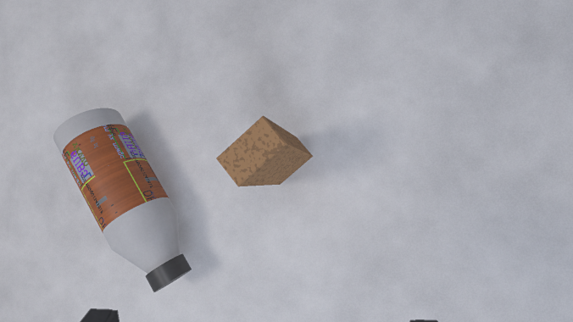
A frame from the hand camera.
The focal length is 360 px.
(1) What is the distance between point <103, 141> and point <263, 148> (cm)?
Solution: 14 centimeters.
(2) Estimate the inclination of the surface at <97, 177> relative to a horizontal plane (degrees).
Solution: 8°.
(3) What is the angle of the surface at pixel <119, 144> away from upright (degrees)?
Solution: 26°.
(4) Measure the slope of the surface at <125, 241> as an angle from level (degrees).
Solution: 25°.
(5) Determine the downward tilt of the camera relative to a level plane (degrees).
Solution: 78°.
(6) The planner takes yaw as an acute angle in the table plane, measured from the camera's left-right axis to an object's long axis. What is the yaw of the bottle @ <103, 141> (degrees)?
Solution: 57°.
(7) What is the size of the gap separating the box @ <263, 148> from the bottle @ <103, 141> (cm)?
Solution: 7 centimeters.
